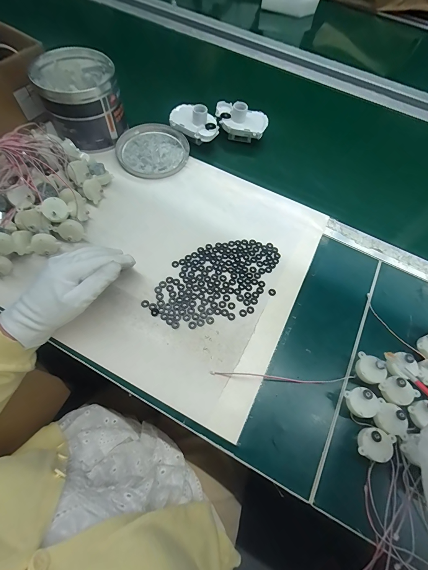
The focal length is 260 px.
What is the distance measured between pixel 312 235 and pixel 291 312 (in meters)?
0.145

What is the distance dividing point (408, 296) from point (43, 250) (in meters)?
0.539

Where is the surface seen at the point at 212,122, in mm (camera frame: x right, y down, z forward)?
(-3, -311, 508)

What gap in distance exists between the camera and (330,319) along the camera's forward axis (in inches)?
14.77

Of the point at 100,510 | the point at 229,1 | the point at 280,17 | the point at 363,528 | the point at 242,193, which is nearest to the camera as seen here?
the point at 100,510

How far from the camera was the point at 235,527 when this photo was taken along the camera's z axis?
0.414 meters

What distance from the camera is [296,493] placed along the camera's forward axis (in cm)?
28.5

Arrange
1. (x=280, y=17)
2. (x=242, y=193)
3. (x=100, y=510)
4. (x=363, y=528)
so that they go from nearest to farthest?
1. (x=100, y=510)
2. (x=363, y=528)
3. (x=242, y=193)
4. (x=280, y=17)

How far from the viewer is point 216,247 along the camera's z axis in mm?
412

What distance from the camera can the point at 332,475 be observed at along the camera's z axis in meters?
0.292

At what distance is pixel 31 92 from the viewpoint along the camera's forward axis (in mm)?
455

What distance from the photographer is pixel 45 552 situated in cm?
18.2

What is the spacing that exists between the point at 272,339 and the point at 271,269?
0.356ft

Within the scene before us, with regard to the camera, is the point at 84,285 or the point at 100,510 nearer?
the point at 100,510

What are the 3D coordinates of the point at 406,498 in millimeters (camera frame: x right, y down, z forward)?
(204, 226, 280)

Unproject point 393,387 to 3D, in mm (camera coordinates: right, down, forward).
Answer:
(212, 121, 312)

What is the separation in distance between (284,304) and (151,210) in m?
0.257

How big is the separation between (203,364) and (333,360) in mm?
171

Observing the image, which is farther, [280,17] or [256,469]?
[280,17]

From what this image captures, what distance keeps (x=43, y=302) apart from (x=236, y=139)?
0.458 m

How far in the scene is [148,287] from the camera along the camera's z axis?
1.223 feet

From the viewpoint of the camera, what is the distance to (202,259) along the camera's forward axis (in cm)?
40.1

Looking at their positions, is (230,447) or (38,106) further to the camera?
(38,106)
